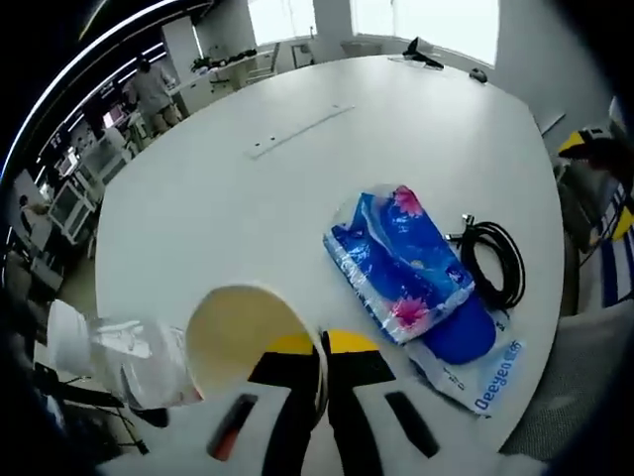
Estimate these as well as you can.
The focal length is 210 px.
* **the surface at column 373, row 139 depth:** 34.8 cm.
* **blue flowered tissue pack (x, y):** column 396, row 259
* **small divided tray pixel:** No small divided tray visible.
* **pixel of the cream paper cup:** column 238, row 336
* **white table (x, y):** column 297, row 208
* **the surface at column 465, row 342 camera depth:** 14.8 cm.
